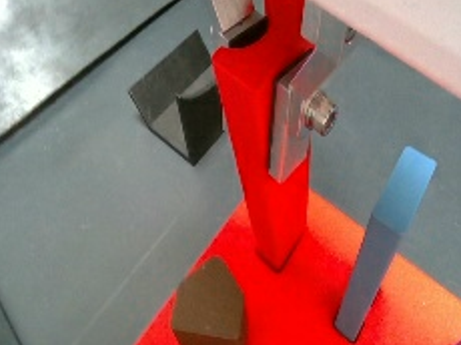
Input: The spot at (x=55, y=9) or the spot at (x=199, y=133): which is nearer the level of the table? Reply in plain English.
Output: The spot at (x=199, y=133) is lower.
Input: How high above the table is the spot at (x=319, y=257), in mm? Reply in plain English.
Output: Its height is 49 mm.
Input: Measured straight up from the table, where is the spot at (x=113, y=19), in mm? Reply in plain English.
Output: It's 28 mm up.
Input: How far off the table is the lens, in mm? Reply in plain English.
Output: The camera is at 268 mm.
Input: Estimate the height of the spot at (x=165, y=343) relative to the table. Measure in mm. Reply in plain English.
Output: It's 50 mm up.
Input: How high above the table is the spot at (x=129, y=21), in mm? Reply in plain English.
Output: Its height is 19 mm.
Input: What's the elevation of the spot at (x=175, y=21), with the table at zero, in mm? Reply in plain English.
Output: Its height is 0 mm.
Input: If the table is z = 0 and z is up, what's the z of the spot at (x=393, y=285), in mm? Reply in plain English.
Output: It's 50 mm up.
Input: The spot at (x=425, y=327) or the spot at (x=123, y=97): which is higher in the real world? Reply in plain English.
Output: The spot at (x=425, y=327) is higher.
